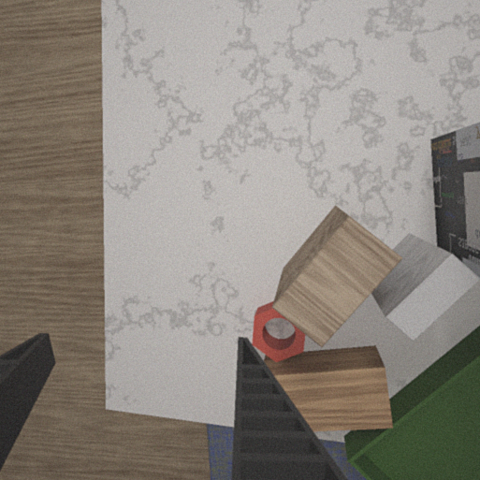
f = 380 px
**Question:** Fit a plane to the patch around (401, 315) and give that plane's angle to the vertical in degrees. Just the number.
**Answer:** 90

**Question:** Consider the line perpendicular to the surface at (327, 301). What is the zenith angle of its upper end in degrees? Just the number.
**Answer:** 0

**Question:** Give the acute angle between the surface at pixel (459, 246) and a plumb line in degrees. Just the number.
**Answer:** 0

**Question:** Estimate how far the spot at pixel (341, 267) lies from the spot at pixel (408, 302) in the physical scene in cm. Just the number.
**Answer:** 4.3

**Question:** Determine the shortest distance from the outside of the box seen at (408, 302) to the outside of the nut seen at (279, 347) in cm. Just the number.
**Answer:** 5.0

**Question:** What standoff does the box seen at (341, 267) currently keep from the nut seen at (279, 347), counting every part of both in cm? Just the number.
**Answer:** 1.7

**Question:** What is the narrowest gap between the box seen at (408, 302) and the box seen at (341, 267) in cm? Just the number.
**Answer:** 1.8

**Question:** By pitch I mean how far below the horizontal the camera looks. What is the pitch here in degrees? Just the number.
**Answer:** 77

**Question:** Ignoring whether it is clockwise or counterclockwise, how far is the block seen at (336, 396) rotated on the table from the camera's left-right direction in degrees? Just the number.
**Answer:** 9

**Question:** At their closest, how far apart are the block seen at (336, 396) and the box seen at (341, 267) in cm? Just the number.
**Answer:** 4.4

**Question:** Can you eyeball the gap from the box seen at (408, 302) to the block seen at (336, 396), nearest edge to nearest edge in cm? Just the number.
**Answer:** 3.9

